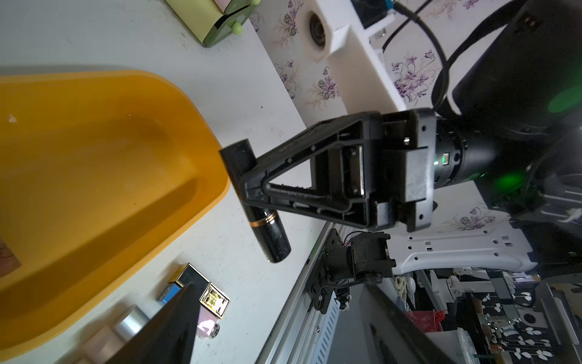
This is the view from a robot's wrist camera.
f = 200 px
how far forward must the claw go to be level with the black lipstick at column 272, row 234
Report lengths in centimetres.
3.9 cm.
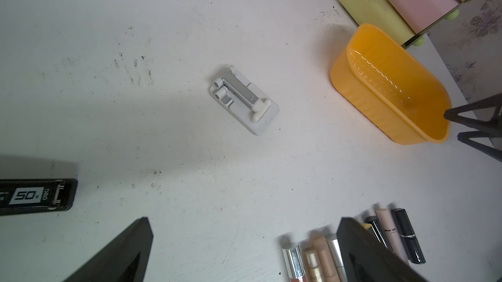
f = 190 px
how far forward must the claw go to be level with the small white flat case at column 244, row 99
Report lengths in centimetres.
21.3 cm.
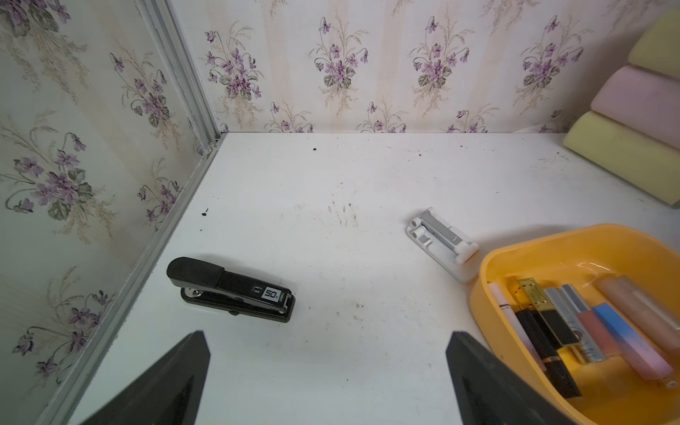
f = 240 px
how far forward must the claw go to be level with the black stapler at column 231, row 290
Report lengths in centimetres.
14.2 cm.
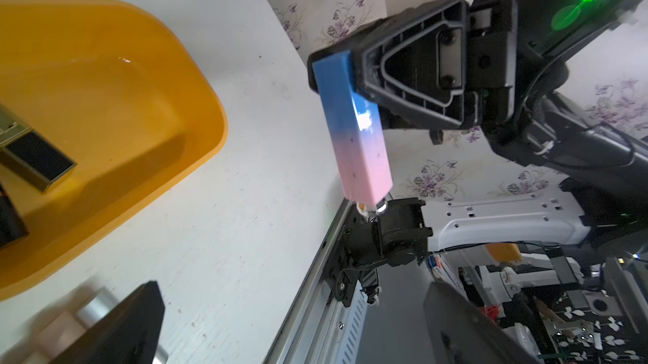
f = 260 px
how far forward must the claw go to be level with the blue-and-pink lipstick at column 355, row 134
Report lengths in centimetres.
4.8 cm.
